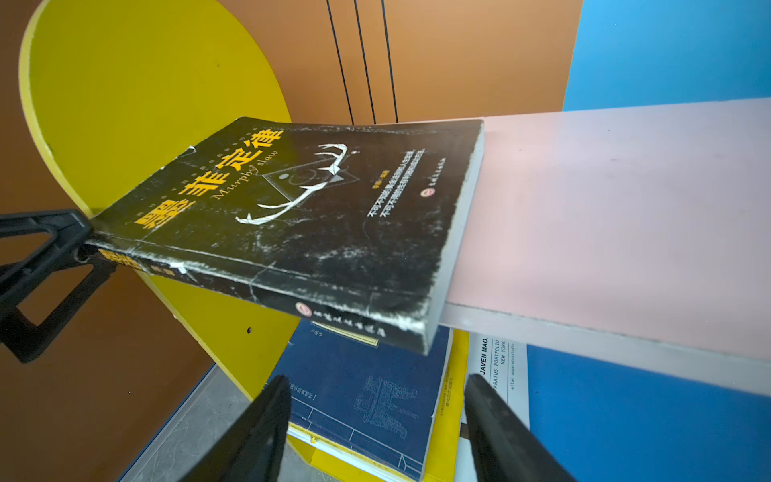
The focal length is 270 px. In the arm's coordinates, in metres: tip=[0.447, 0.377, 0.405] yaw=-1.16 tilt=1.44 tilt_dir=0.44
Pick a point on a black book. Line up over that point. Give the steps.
Black book: at (309, 219)
Spot straight below the gripper: (373, 388)
Error right in the image ~ -0.020 m
Error up in the image ~ 0.049 m
Image right, in the arm's axes = (cos(yaw), sin(yaw)) = (cos(-1.16), sin(-1.16)) = (0.399, -0.917)
Image up, in the arm's axes = (-sin(yaw), cos(yaw)) = (0.917, 0.399)
Move = error right * image right + error up * image up = -0.020 * (0.399, -0.917) + 0.049 * (0.917, 0.399) = (0.037, 0.038) m
Target = tip + move = (0.447, 0.377) + (0.037, 0.038) = (0.484, 0.415) m
Length of the move = sqrt(0.037**2 + 0.038**2) = 0.053 m
Lined up to begin with (within 0.02 m)? 0.053 >= 0.02, so no
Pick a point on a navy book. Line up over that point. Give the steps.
Navy book: at (365, 387)
Spot straight below the gripper: (373, 388)
Error right in the image ~ -0.045 m
Error up in the image ~ 0.098 m
Image right, in the arm's axes = (cos(yaw), sin(yaw)) = (cos(-1.16), sin(-1.16)) = (0.399, -0.917)
Image up, in the arm's axes = (-sin(yaw), cos(yaw)) = (0.917, 0.399)
Move = error right * image right + error up * image up = -0.045 * (0.399, -0.917) + 0.098 * (0.917, 0.399) = (0.072, 0.080) m
Target = tip + move = (0.447, 0.377) + (0.072, 0.080) = (0.519, 0.457) m
Length of the move = sqrt(0.072**2 + 0.080**2) = 0.108 m
Lined up to begin with (within 0.02 m)? 0.108 >= 0.02, so no
